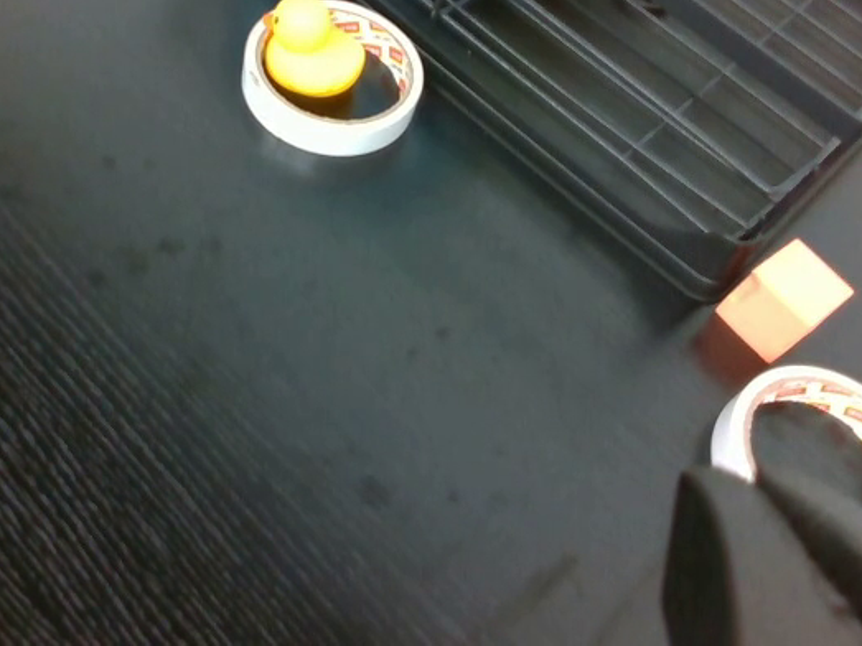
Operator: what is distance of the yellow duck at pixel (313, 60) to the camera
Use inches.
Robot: About 20.2 inches.
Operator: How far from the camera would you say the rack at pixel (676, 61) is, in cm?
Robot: About 57.5 centimeters.
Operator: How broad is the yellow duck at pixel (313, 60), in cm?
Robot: About 5.4 centimeters.
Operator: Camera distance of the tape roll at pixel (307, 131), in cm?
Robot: About 49.8 centimeters.
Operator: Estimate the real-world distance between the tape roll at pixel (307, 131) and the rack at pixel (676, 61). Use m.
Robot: About 0.228 meters.
